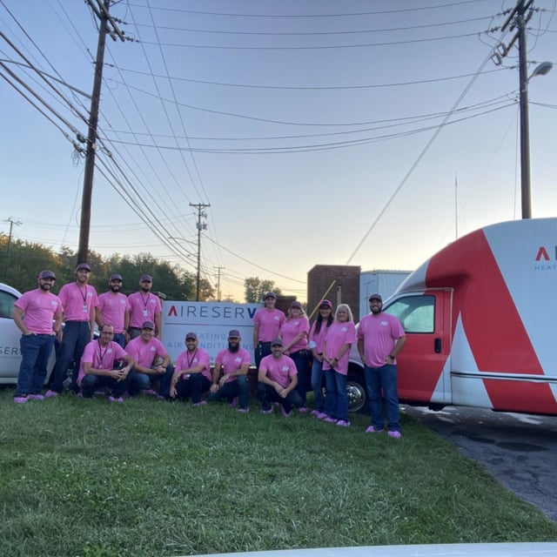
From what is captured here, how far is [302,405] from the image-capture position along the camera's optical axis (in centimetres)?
752

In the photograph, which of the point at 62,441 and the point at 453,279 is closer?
the point at 62,441

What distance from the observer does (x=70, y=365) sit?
7.59 m

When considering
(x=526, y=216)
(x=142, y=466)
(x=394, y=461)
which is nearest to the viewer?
(x=142, y=466)

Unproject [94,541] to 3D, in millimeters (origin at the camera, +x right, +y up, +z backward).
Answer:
(-1117, -1597, -3037)

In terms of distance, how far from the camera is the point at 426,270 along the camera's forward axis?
7.41 metres

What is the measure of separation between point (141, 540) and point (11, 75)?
8776mm

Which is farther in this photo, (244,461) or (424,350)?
(424,350)

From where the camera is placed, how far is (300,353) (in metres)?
7.78

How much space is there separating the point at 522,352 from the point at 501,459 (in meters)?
1.46

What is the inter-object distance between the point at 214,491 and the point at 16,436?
2414mm

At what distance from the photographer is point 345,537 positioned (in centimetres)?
332

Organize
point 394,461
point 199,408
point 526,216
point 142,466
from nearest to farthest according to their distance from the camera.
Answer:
point 142,466, point 394,461, point 199,408, point 526,216

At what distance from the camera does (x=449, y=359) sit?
7121 mm

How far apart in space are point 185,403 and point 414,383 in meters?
3.38

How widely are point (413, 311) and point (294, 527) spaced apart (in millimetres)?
4709

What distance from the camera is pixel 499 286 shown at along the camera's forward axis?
22.4ft

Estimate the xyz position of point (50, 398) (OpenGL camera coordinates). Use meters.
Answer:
(-3.16, -1.66, -6.95)

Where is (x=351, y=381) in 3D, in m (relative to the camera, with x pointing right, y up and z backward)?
(1.14, -1.62, -7.85)

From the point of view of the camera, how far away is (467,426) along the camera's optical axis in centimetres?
783

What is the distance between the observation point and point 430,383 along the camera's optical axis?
7.23 metres

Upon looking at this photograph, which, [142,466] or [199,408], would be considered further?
[199,408]

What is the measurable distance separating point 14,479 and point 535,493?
461 cm
